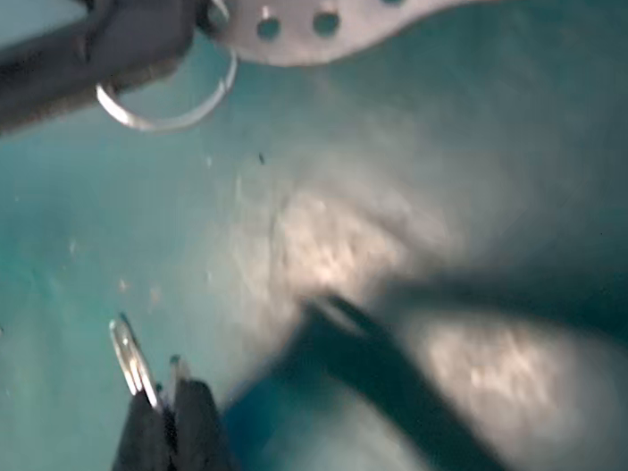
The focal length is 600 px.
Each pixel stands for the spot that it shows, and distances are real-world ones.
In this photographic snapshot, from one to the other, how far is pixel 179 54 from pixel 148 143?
0.061 m

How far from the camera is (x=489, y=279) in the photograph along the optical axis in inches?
4.11

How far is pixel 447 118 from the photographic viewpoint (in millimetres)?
102

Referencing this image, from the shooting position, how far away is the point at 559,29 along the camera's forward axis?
0.091 metres

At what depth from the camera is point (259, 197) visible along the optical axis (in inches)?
4.89

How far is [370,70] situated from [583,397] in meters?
0.052

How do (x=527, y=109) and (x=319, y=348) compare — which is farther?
(x=319, y=348)

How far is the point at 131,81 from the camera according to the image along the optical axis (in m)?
0.082

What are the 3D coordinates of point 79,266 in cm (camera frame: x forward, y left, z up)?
(16.0, 6.3, -0.9)

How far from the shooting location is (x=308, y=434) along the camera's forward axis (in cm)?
12.8

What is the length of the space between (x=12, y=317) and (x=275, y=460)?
0.100 metres

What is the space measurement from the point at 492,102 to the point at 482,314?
3.0 centimetres

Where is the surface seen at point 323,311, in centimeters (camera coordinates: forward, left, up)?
(12.1, -0.1, -1.2)

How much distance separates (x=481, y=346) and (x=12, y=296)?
13.9 cm

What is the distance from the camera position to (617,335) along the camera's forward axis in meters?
0.098

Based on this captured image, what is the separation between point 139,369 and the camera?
0.472 ft

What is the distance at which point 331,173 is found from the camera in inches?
4.50

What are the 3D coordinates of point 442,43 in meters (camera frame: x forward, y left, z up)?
(0.099, -0.020, 0.029)

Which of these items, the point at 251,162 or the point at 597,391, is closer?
the point at 597,391

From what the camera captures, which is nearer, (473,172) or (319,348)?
(473,172)
